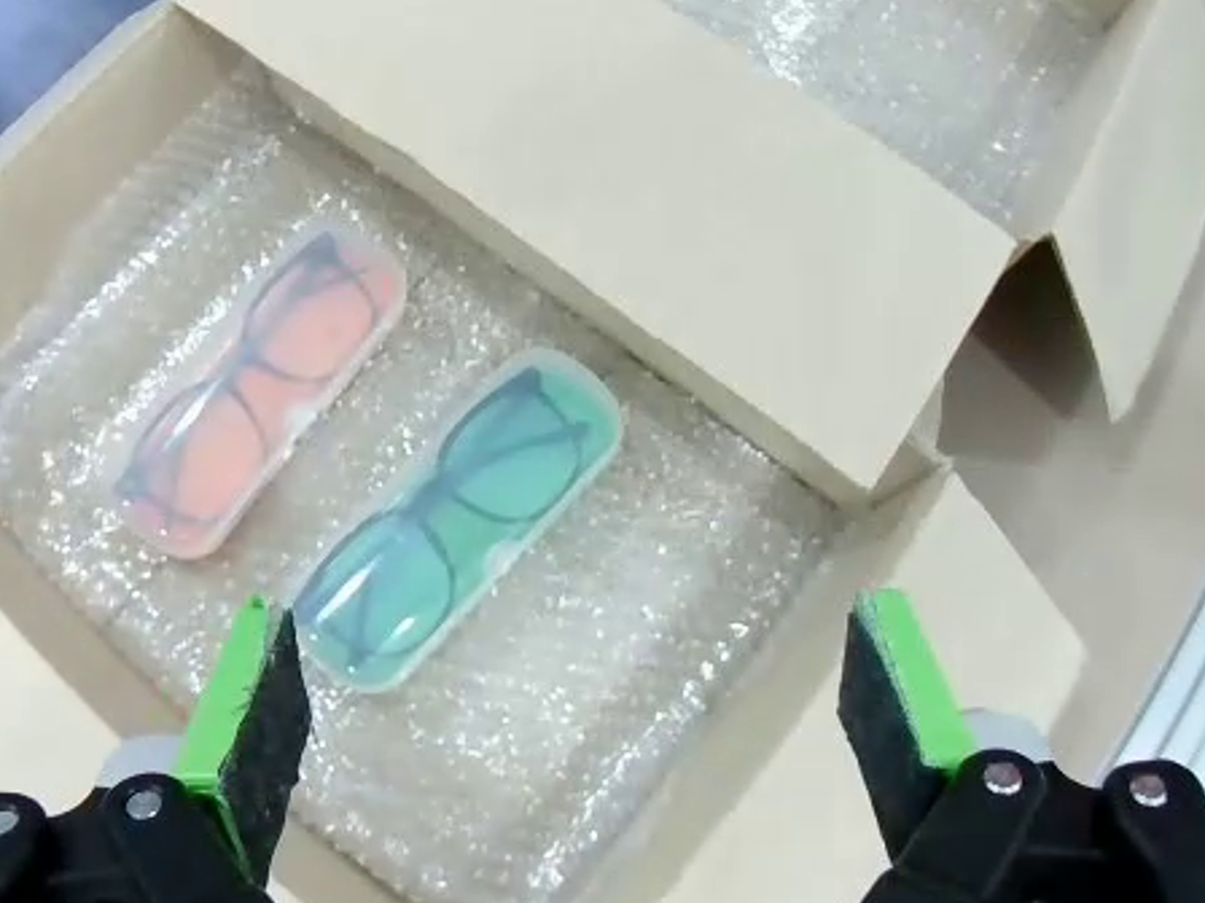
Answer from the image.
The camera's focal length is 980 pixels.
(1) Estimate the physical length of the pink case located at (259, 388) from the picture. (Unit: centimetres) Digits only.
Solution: 17.2
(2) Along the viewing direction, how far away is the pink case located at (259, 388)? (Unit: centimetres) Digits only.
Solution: 43.2
